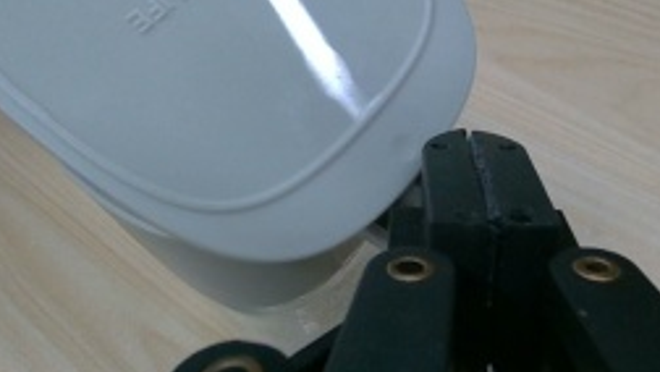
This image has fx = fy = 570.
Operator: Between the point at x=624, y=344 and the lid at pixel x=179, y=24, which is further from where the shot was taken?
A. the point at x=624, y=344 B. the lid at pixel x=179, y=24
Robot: B
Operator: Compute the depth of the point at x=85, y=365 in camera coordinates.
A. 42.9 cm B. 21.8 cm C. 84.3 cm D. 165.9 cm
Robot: B
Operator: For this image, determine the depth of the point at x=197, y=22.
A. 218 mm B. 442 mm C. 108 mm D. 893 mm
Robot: C
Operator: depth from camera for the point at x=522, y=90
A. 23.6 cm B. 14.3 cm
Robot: A
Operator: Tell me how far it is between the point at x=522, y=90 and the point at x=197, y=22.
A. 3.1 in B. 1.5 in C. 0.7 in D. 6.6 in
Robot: D
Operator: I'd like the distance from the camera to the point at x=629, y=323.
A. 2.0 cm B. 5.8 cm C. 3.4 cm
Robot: B
